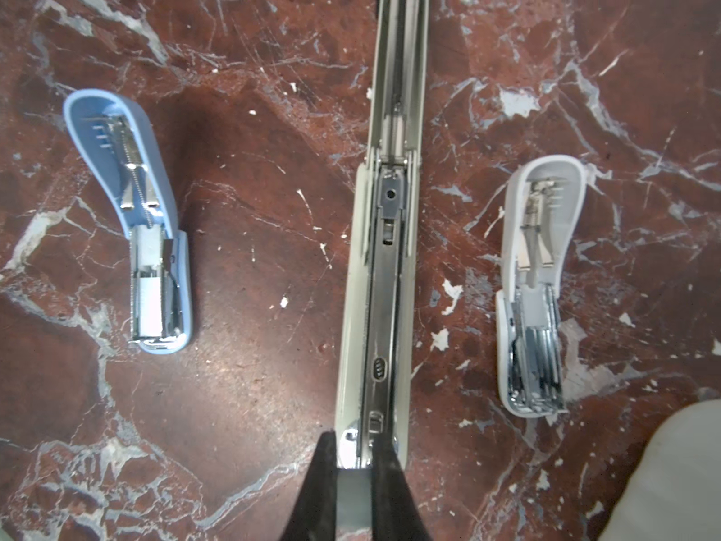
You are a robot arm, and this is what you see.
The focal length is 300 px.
**If I'm looking through this camera, how far away is the small blue stapler seen at column 134, row 224, in m?**
approximately 0.143 m

**i need the depth for the point at column 35, row 402
Report lengths in m.**
approximately 0.154 m

**distance from camera to the point at column 422, row 52, in m?**
approximately 0.140 m

**Let me know whether the point at column 512, row 323 is farther from the camera than 0.3 m.**
no

**Looking at this photo, what's the depth of the point at column 432, row 369, in m?**
approximately 0.157 m

**Need depth of the point at column 683, row 368 from the camera. Report lengths in m.**
approximately 0.159 m

